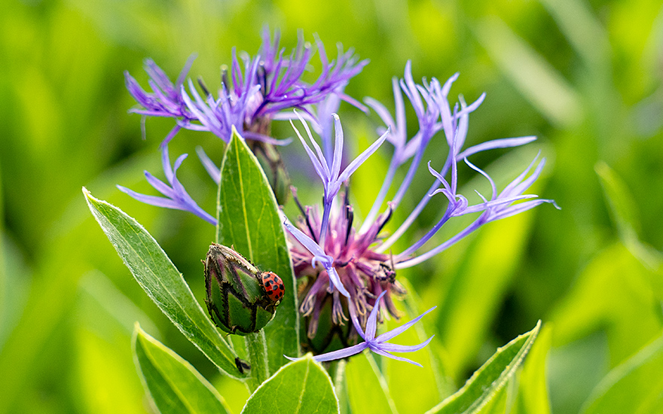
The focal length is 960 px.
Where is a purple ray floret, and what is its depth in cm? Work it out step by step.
Position in the image: (373, 340)
Opposite edges: (284, 355), (433, 336)
Apparent size = sqrt((433 - 284)^2 + (355 - 336)^2) = 150 px
True size ≈ 2.7 cm
Depth = focal length * true size / apparent size = 960 * 2.7 / 150 = 17.3 cm
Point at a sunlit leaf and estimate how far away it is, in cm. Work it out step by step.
Position in the image: (258, 240)
Opposite edges: (233, 134), (291, 355)
Apparent size = sqrt((291 - 233)^2 + (355 - 134)^2) = 228 px
True size ≈ 4.3 cm
Depth = focal length * true size / apparent size = 960 * 4.3 / 228 = 18.1 cm
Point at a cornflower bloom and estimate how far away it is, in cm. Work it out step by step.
Position in the image: (364, 249)
Opposite edges: (294, 270), (533, 138)
Apparent size = sqrt((533 - 294)^2 + (270 - 138)^2) = 273 px
True size ≈ 5.5 cm
Depth = focal length * true size / apparent size = 960 * 5.5 / 273 = 19.3 cm
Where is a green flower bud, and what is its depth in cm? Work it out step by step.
Position in the image: (239, 291)
Opposite edges: (209, 246), (263, 327)
Apparent size = sqrt((263 - 209)^2 + (327 - 246)^2) = 97 px
True size ≈ 1.7 cm
Depth = focal length * true size / apparent size = 960 * 1.7 / 97 = 16.8 cm
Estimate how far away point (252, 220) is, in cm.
18.1
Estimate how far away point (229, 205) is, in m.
0.182
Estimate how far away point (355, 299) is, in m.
0.186
